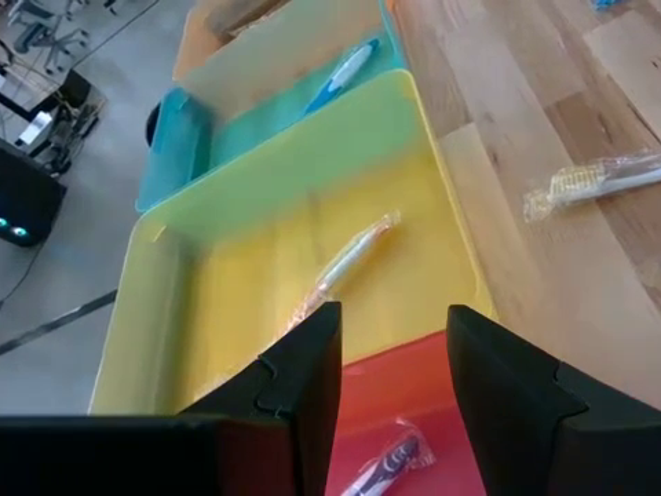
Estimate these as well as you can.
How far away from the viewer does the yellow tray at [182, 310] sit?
383 millimeters.
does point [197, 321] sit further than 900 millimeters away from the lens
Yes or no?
No.
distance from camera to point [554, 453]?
59 millimeters.
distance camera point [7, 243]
2964 millimeters.
